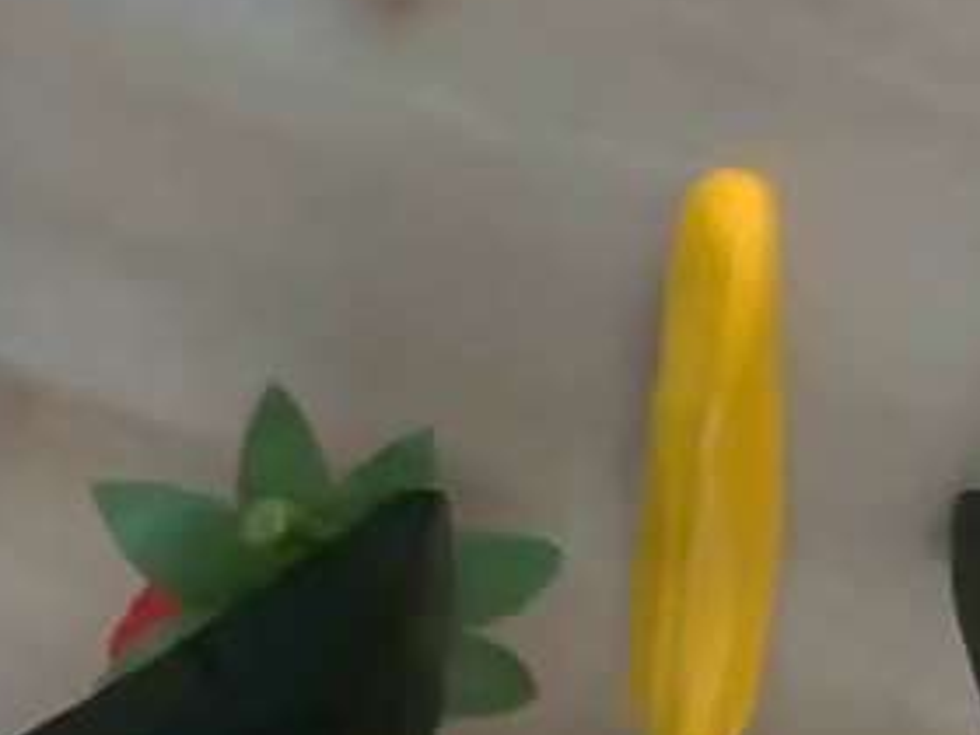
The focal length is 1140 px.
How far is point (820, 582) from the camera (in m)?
0.118
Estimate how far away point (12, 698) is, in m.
0.148
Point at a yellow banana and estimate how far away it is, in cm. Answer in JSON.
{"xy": [719, 390], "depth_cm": 10.1}
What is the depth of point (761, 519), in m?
0.107
